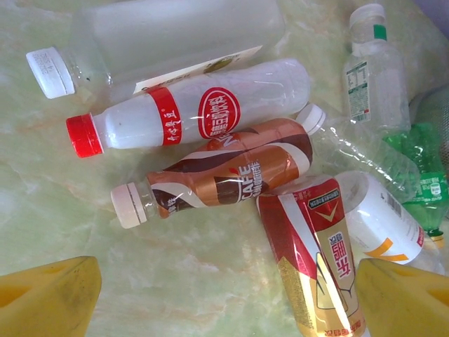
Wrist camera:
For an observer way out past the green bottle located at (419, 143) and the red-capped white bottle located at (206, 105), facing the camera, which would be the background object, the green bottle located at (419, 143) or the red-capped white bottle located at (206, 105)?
the red-capped white bottle

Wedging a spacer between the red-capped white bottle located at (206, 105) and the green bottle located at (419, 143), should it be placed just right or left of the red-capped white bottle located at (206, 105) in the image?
right

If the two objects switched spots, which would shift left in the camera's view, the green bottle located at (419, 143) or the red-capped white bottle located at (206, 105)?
the green bottle

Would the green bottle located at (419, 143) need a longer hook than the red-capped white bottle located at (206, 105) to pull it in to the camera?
yes

